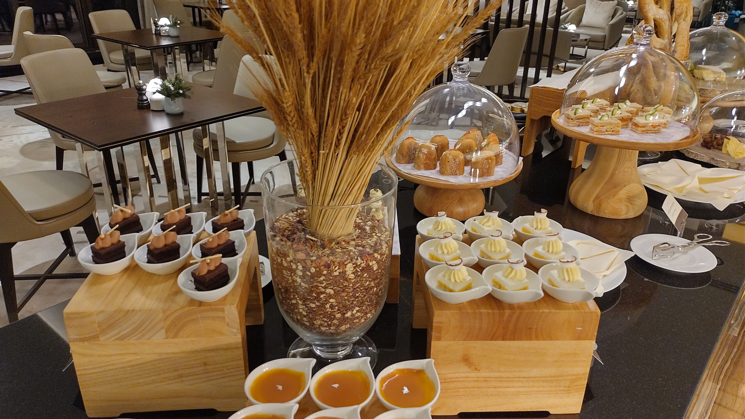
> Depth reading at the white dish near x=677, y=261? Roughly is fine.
50in
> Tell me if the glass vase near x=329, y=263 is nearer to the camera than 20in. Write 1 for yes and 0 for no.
0
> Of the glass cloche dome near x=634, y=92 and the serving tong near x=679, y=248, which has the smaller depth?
the serving tong
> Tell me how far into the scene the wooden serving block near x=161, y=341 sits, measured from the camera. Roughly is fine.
35in
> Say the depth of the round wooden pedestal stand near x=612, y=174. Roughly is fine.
57in
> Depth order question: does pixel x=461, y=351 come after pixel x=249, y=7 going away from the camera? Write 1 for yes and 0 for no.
1
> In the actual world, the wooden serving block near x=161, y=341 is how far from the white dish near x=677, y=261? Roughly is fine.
37in
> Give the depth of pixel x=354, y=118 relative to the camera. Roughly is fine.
33in
